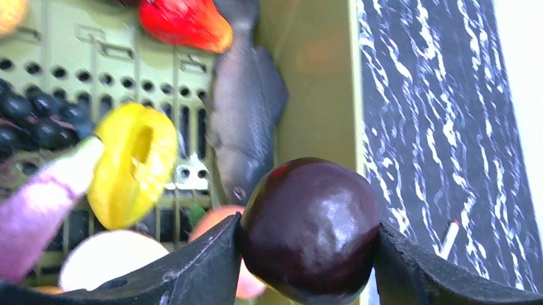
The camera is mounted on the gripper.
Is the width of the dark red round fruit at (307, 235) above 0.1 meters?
Nope

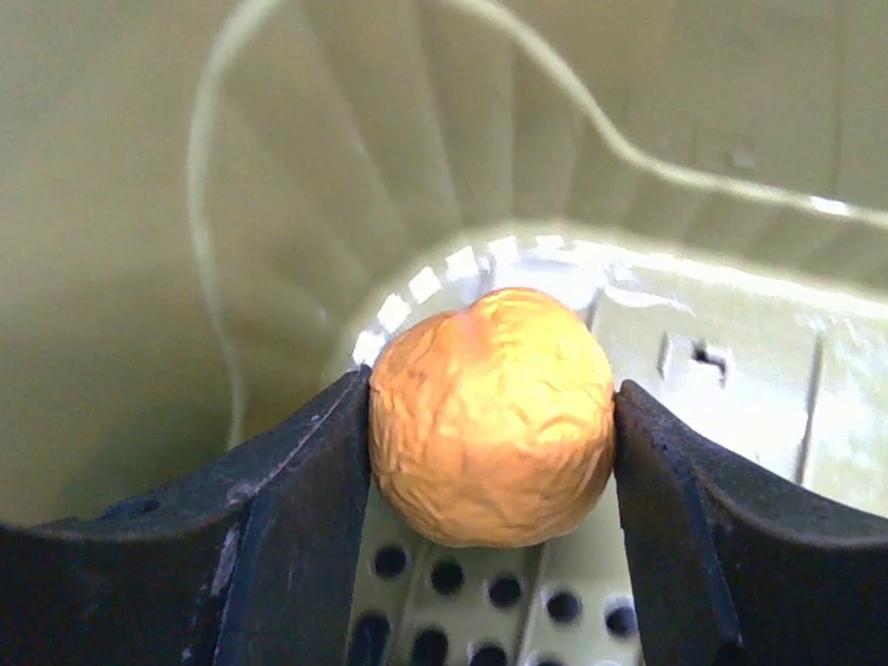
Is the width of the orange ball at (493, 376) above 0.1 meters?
Nope

